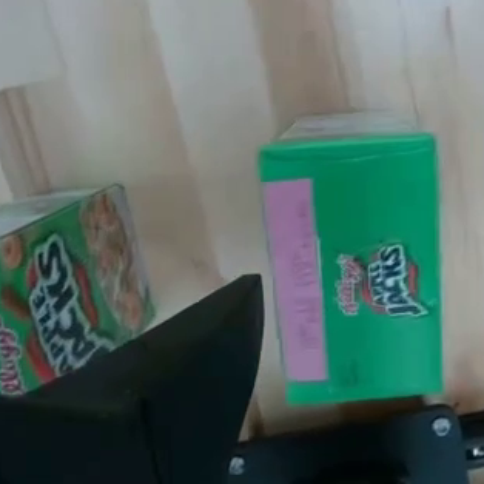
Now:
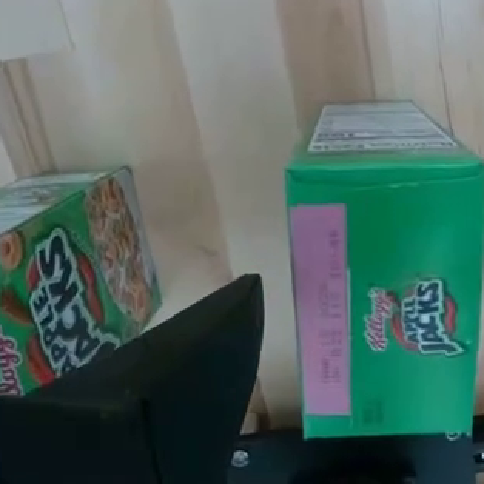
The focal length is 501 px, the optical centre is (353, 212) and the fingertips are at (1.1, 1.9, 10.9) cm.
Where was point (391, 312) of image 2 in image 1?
[359, 277]
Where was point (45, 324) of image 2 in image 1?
[43, 322]
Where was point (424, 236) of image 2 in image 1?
[384, 204]
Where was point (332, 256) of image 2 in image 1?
[302, 227]
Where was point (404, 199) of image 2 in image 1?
[365, 171]
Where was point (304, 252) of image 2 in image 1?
[277, 225]
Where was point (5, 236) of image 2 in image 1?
[7, 238]
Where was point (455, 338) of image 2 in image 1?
[418, 299]
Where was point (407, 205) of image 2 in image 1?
[367, 177]
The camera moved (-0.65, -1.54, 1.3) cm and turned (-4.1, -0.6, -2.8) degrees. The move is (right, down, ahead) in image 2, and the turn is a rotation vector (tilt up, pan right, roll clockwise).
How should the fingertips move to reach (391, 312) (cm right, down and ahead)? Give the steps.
In image 1: (359, 277)
Lens distortion: small
Without the rotation = (359, 277) rotated by (4.1, 0.6, 2.8) degrees = (362, 241)
Disparity in y = 241 - 312 = -71 px
Pixels from centre = 241 - 212 = 29 px
Depth = (focal length * move down - pixels from centre * move ahead) / disparity = (501 * (-1.54) - 29 * 1.3) / (-71) = (-771.54 - 37.7) / (-71) = -809.24 / (-71) = 11.4 cm
Right of the camera = (x - centre x) * depth / focal length = (391 - 353) * 11.4 / 501 = 0.9 cm
Down from the camera = (y - centre y) * depth / focal length = (312 - 212) * 11.4 / 501 = 2.3 cm
From the fingertips = (right, down, depth) - fingertips = (0.9, 2.3, 11.4) - (1.1, 1.9, 10.9) = (-0.2, 0.4, 0.5) cm
Between the fingers? yes
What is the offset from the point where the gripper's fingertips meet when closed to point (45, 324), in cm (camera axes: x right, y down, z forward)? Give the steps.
In image 1: (43, 322)
Lens distortion: small
Without the rotation = (43, 322) rotated by (4.1, 0.6, 2.8) degrees = (50, 270)
Disparity in y = 270 - 324 = -54 px
Pixels from centre = 270 - 212 = 58 px
Depth = (focal length * move down - pixels from centre * move ahead) / disparity = (501 * (-1.54) - 58 * 1.3) / (-54) = (-771.54 - 75.4) / (-54) = -846.94 / (-54) = 15.7 cm
Right of the camera = (x - centre x) * depth / focal length = (45 - 353) * 15.7 / 501 = -9.7 cm
Down from the camera = (y - centre y) * depth / focal length = (324 - 212) * 15.7 / 501 = 3.5 cm
From the fingertips = (right, down, depth) - fingertips = (-9.7, 3.5, 15.7) - (1.1, 1.9, 10.9) = (-10.8, 1.6, 4.8) cm
Between the fingers? no
